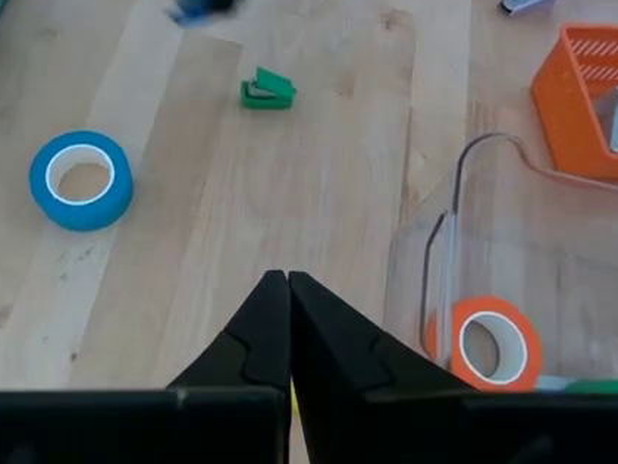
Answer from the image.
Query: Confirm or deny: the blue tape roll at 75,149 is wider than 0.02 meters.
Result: Yes.
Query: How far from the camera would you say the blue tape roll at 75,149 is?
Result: 0.307 meters.
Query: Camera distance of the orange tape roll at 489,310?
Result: 0.292 meters.
